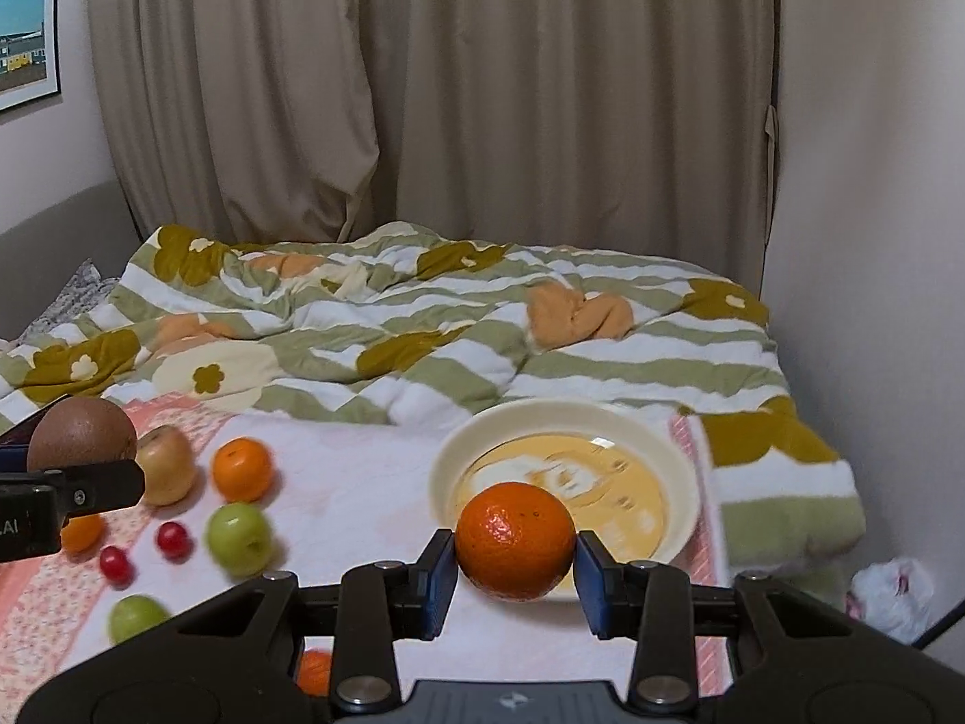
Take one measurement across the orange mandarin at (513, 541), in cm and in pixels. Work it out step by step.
Physical span ≈ 3.2 cm
Edges: (506, 599), (522, 483)
Span in pixels = √((522 − 506)² + (599 − 483)²) = 117 px
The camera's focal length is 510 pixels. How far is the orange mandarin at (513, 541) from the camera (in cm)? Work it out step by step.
Depth = focal length × physical span / span in pixels = 510 × 3.2 / 117 = 13.9 cm
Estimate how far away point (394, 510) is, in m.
0.387
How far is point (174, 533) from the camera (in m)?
0.334
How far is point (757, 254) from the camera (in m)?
1.258
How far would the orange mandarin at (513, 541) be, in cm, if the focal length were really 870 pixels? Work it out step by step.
Depth = focal length × physical span / span in pixels = 870 × 3.2 / 117 = 23.8 cm
